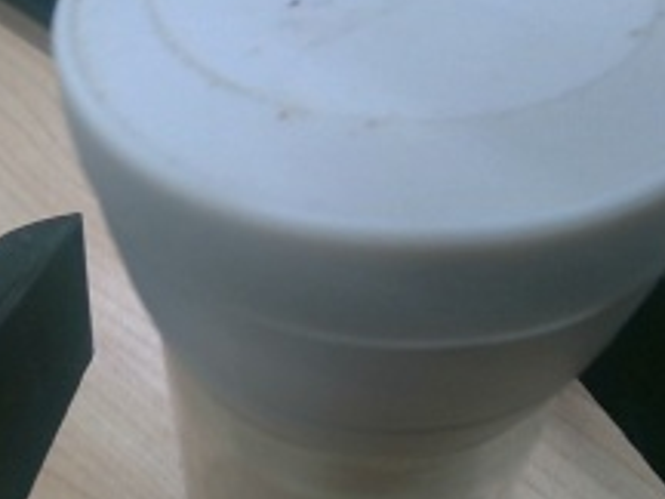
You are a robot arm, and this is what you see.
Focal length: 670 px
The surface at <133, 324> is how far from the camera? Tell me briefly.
Somewhere near 16.8 cm.
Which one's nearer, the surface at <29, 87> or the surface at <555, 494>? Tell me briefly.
Closer: the surface at <555, 494>
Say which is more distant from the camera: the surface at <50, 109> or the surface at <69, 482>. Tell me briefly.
I think the surface at <50, 109>.
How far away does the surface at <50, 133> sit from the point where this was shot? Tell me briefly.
Looks like 20.6 cm.
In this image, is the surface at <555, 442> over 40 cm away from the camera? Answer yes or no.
no
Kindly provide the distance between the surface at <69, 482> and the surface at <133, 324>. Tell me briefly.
Somewhere around 4.0 cm.
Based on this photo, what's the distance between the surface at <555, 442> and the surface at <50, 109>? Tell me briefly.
17.7 cm
